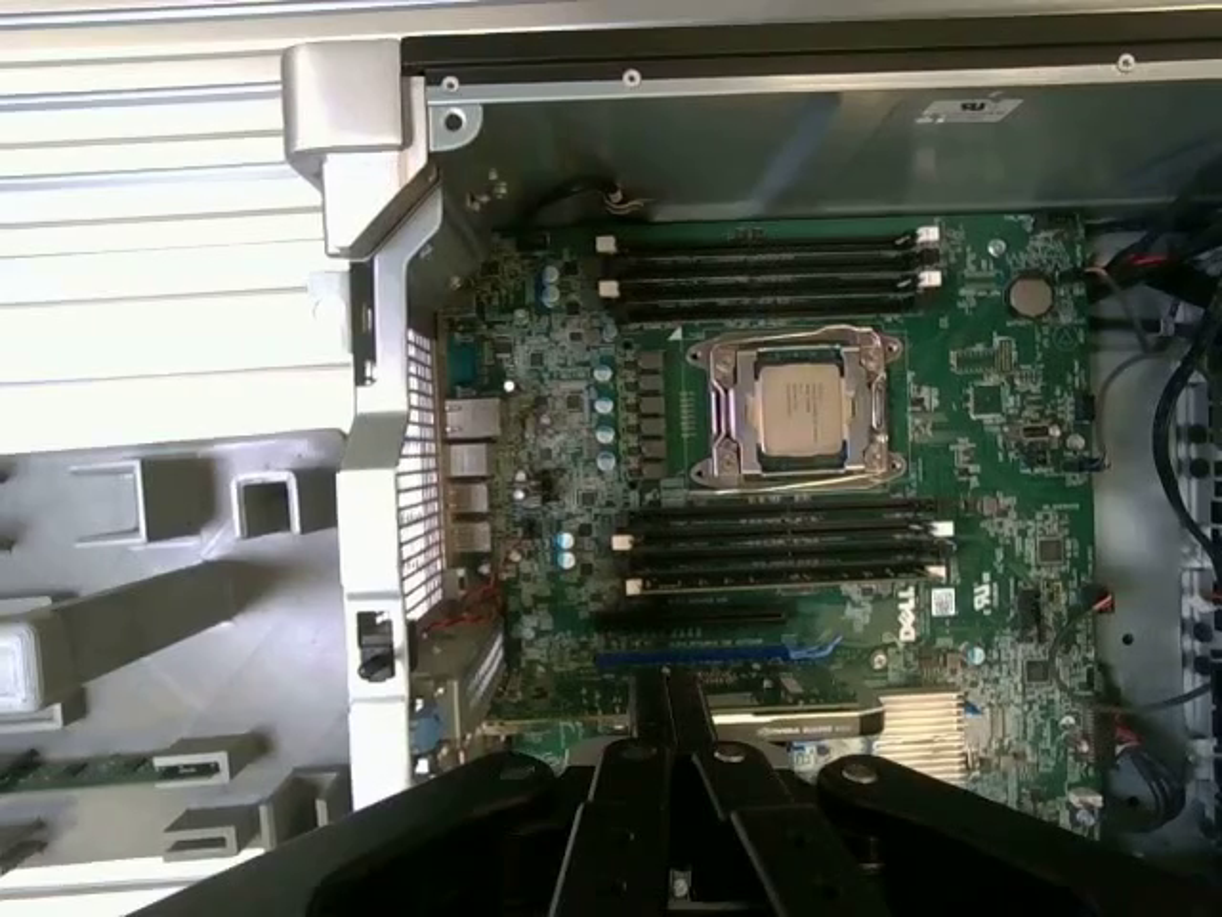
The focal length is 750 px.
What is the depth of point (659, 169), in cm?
28.9
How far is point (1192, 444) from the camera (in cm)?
34.8
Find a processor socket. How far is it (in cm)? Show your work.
Position in the image: (795, 396)
Opposite edges: (711, 411), (884, 405)
Apparent size = √((884 - 711)² + (411 - 405)²) = 173 px
True size ≈ 8.2 cm
Depth = focal length · true size / apparent size = 750 · 8.2 / 173 = 35.5 cm
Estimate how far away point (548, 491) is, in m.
0.355
